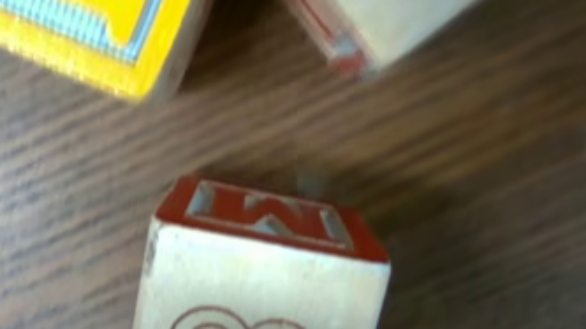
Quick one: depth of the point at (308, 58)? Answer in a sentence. The point at (308, 58) is at a depth of 9.8 cm.
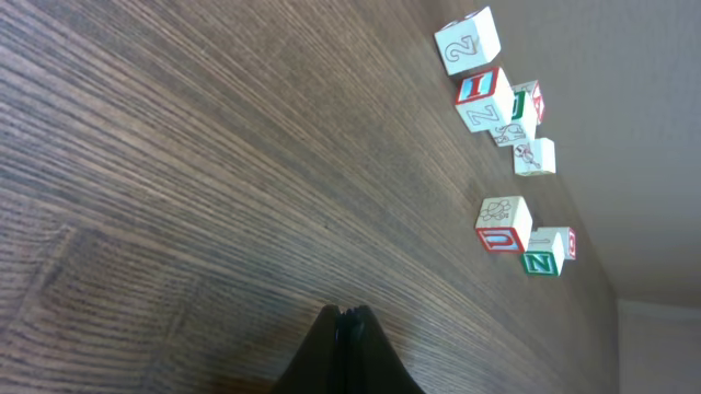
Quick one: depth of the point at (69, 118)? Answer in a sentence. The point at (69, 118) is at a depth of 9.3 cm.
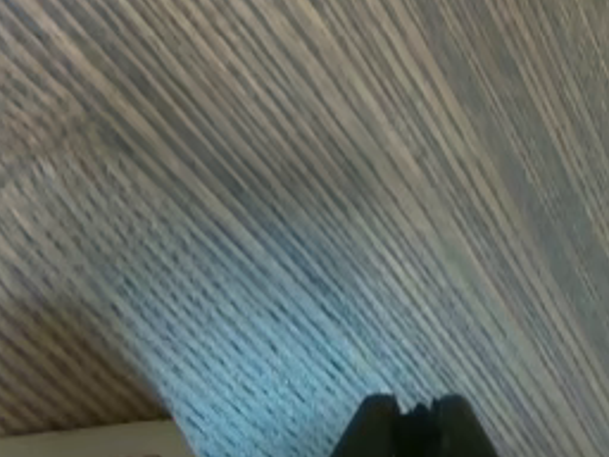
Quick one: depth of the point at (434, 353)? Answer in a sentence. The point at (434, 353) is at a depth of 15.6 cm.
